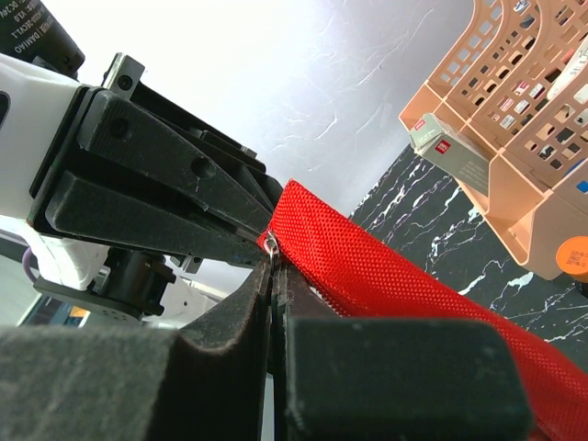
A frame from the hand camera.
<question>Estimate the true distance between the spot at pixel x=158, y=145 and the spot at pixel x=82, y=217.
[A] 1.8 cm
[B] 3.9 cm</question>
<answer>[B]</answer>
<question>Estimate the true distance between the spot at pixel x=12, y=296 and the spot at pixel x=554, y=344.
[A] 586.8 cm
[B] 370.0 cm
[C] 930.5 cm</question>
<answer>[B]</answer>
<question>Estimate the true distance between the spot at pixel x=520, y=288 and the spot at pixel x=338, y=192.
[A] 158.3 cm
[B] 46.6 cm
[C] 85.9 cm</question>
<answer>[B]</answer>
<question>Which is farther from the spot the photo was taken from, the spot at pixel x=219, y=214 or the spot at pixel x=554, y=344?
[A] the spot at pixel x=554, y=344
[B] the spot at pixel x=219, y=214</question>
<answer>[A]</answer>
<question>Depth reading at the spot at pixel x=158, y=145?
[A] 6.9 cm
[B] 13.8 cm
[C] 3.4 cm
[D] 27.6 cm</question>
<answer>[B]</answer>
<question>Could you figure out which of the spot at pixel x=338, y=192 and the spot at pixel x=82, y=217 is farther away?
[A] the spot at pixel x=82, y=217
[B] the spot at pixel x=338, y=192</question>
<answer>[B]</answer>
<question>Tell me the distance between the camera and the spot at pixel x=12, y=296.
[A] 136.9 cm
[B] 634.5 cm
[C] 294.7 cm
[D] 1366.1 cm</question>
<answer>[C]</answer>
